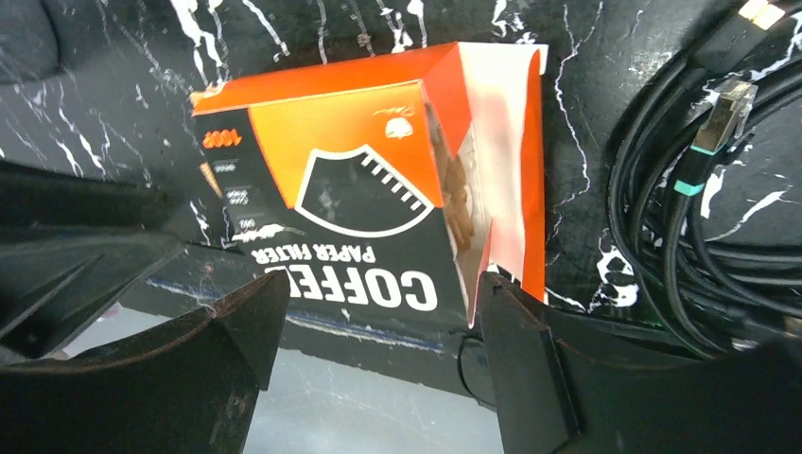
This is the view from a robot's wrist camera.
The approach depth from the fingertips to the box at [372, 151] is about 6 centimetres.
